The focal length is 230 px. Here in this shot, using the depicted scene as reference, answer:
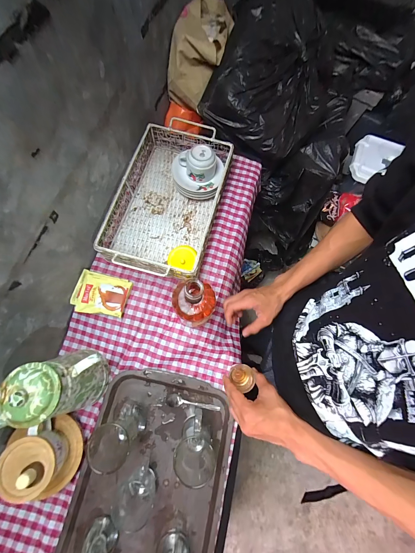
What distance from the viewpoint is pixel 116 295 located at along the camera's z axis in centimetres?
55.7

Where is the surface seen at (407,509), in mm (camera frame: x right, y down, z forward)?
(220, 256, 251)

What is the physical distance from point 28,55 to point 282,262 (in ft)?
3.59

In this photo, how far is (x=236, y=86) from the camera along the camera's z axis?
605 millimetres

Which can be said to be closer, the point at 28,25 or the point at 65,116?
the point at 28,25

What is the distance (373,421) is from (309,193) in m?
0.70

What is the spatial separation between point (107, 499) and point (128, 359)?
0.924 feet

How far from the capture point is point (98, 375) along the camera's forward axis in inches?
20.07

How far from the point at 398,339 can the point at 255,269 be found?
38.06 inches

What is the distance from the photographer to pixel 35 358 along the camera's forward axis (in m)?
0.49

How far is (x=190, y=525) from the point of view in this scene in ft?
1.57

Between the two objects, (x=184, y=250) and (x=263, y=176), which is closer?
(x=184, y=250)

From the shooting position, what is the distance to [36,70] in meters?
0.32

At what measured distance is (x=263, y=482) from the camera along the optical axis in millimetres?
1047

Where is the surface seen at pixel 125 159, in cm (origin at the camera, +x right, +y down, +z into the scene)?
(-21.8, -31.2, 60.8)

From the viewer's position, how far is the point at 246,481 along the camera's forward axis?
1.04 m

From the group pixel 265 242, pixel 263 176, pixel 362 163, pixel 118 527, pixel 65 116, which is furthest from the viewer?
pixel 265 242

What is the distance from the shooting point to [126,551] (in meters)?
0.46

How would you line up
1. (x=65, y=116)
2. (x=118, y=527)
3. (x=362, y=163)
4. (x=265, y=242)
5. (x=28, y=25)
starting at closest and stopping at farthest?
(x=28, y=25) < (x=65, y=116) < (x=118, y=527) < (x=362, y=163) < (x=265, y=242)

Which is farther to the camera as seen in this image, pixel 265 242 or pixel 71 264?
pixel 265 242

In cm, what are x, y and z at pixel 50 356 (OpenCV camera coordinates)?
(-37.2, 19.0, 54.2)

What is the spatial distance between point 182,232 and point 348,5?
1008 mm

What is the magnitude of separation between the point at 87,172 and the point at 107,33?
0.25 metres
